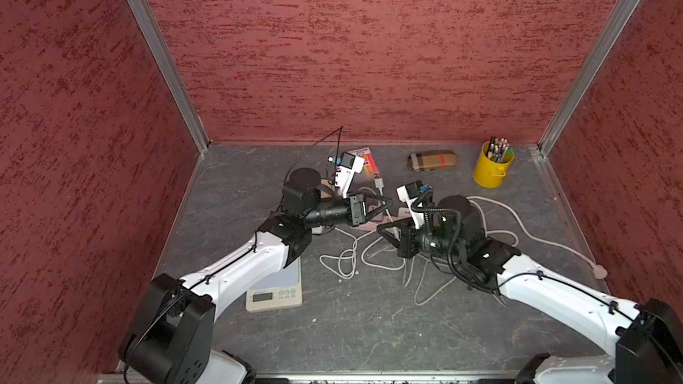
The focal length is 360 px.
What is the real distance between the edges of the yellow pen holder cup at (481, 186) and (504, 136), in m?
0.19
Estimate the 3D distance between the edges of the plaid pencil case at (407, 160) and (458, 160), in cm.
16.7
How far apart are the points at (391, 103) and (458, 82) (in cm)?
20.9
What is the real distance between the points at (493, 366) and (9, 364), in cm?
90.2
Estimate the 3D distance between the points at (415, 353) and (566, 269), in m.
0.47
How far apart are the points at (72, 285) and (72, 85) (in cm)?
39.1
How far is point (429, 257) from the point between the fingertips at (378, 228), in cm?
12.9
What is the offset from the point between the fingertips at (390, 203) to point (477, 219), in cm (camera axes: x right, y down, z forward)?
13.8, 1.8, -13.9
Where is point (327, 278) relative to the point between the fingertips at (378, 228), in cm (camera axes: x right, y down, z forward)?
-12.4, 15.1, 14.5
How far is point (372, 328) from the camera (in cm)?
85.4
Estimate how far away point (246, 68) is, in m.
1.04
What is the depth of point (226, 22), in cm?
93.2
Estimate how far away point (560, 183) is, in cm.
119.6
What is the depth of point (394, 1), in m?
0.88
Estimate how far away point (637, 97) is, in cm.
87.3
